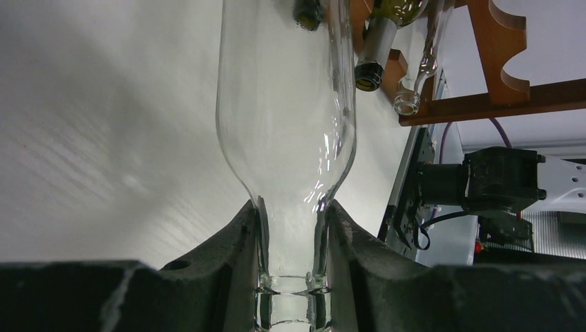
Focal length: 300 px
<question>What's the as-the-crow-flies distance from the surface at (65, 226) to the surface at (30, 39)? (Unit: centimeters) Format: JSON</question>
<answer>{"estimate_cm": 7.9}</answer>
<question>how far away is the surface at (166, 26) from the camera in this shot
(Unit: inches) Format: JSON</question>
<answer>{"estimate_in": 6.5}</answer>
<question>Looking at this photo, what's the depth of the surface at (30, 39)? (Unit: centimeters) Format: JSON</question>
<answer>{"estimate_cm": 12.1}</answer>
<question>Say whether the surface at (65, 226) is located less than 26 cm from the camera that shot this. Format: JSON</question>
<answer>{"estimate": true}</answer>
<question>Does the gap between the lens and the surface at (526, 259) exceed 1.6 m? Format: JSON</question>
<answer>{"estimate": true}</answer>
